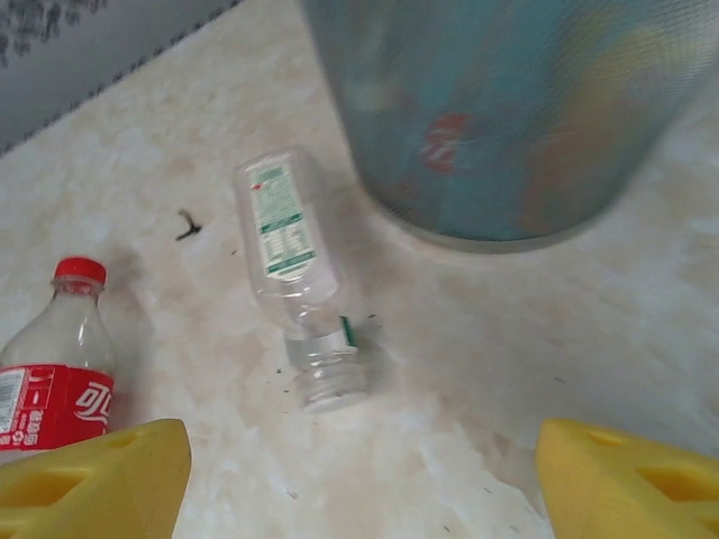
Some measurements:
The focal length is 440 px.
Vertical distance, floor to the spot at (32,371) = 61 millimeters
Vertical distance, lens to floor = 269 millimeters
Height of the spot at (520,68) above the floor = 155 millimeters
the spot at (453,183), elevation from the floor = 77 millimeters
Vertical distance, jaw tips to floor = 171 millimeters
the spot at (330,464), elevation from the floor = 0 millimeters
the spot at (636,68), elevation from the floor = 151 millimeters
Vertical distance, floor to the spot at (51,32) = 37 millimeters
